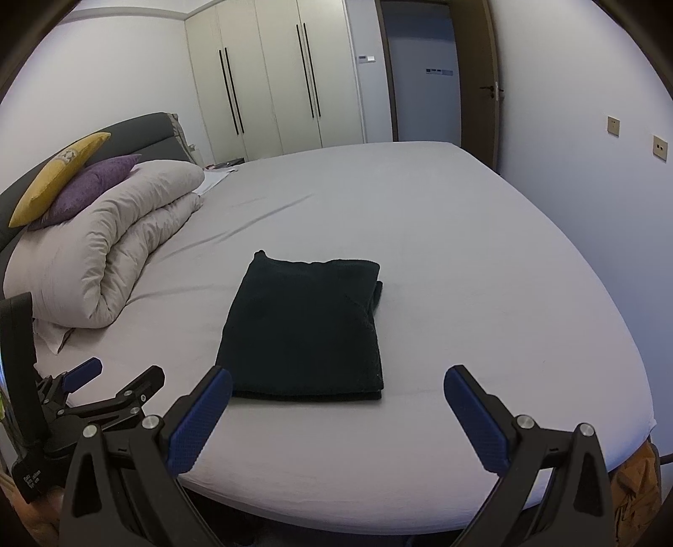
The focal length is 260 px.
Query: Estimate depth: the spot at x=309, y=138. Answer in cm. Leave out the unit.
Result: 216
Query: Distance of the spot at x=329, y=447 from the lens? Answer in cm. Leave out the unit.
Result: 25
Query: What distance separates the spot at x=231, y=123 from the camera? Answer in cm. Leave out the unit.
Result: 207
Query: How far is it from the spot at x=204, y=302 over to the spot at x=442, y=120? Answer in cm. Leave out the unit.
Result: 330
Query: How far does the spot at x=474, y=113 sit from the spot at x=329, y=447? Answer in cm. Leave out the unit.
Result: 306
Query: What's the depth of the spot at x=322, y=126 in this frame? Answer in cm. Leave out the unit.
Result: 208
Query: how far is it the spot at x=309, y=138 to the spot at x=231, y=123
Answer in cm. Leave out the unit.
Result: 85
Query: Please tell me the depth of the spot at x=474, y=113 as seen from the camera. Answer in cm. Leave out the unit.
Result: 197
